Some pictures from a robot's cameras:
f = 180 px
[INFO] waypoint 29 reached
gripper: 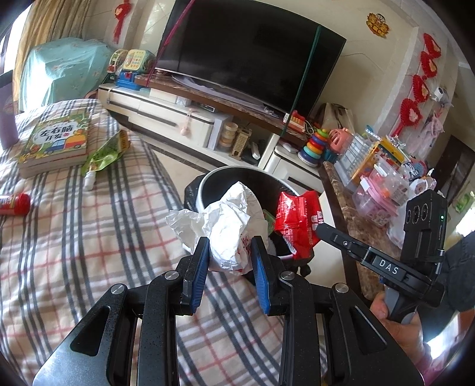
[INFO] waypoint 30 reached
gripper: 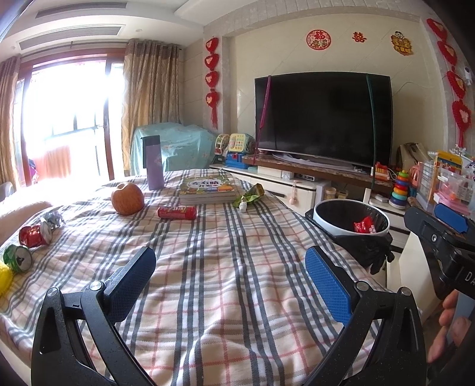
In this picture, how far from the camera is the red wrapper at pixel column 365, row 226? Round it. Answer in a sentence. It's roughly 34 cm from the lens.
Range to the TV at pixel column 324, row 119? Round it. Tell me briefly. Roughly 119 cm from the viewpoint.
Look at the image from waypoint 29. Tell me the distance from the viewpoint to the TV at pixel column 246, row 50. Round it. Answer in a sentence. It's roughly 91 cm from the lens.
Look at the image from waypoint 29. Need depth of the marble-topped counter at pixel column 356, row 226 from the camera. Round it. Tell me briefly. 46 cm.
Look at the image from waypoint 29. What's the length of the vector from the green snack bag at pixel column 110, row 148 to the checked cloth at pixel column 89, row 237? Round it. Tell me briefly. Best guess: 18 cm.
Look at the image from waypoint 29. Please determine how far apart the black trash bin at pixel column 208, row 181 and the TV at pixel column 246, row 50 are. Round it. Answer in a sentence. It comes to 110 cm.
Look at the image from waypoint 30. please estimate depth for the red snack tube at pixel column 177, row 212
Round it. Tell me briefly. Roughly 40 cm from the viewpoint.
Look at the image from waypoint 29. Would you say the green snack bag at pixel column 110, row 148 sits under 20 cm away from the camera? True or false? false
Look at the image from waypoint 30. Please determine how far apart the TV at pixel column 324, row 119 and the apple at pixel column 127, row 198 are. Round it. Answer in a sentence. It comes to 139 cm.
